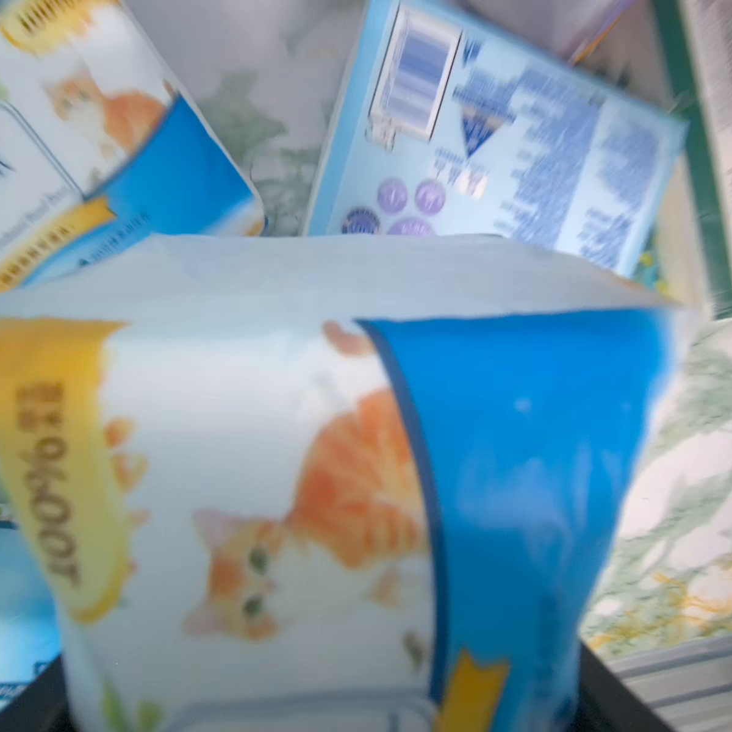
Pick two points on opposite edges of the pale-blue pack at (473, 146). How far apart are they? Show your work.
Physical size: about 12.9 cm
Endpoints: (338, 107), (660, 200)
Apparent size = sqrt((660 - 338)^2 + (200 - 107)^2) = 335 px
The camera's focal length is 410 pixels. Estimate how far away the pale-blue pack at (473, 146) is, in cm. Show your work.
Distance = focal length * physical size / apparent size = 410 * 12.9 / 335 = 15.8 cm
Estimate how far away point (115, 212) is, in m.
0.12
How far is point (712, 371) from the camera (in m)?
0.24
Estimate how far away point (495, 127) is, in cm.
14.5
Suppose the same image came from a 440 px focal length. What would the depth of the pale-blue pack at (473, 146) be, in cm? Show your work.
Distance = focal length * physical size / apparent size = 440 * 12.9 / 335 = 16.9 cm
